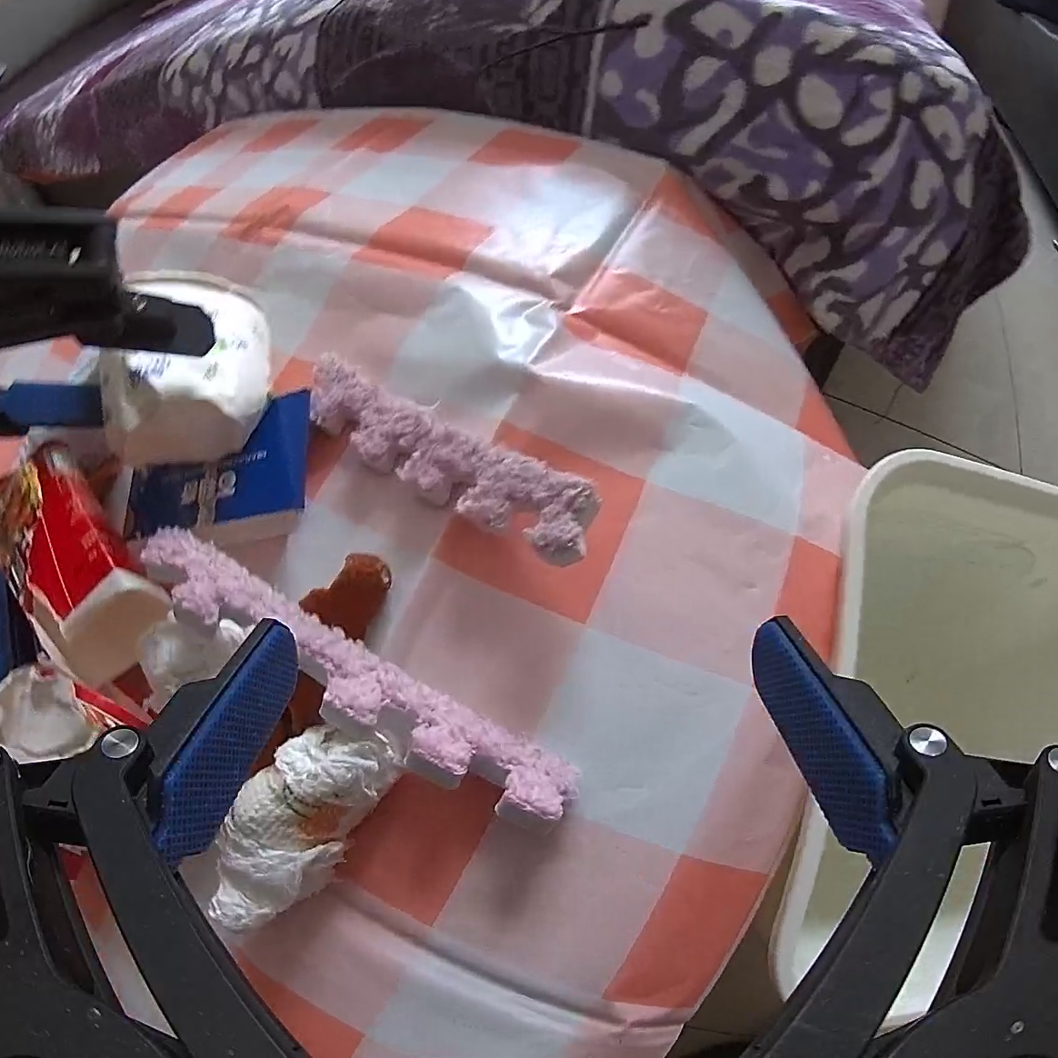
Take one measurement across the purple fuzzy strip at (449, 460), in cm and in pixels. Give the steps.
Physical span ≈ 2.6 cm
Endpoints: (430, 501), (463, 431)
Apparent span = √((463 - 430)² + (501 - 431)²) = 77 px
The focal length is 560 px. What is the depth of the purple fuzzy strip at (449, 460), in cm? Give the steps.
Depth = focal length × physical span / apparent span = 560 × 2.6 / 77 = 18.9 cm
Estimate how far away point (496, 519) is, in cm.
17.1
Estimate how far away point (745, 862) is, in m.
0.131
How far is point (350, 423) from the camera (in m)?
0.215
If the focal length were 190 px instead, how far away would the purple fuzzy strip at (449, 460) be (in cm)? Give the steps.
Depth = focal length × physical span / apparent span = 190 × 2.6 / 77 = 6.4 cm
